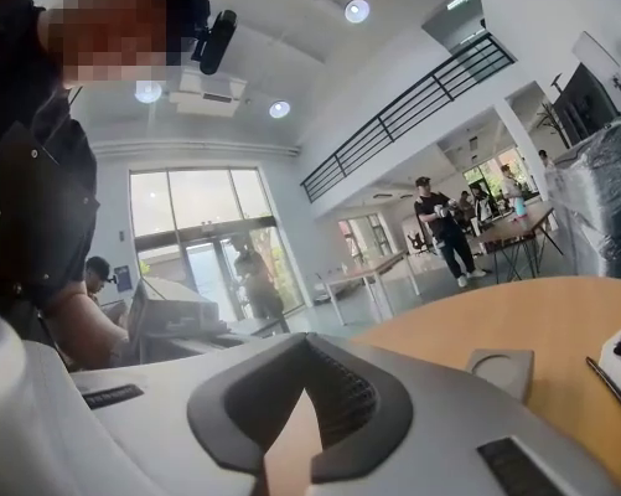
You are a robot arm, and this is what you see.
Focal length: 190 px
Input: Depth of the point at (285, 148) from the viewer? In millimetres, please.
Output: 6413mm
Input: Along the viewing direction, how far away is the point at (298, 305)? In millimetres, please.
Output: 5984mm
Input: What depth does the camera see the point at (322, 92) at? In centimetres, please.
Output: 519.6cm
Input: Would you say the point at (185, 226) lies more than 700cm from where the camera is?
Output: Nope
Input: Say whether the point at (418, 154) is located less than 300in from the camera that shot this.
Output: Yep
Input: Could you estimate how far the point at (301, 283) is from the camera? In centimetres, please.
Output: 597.5cm
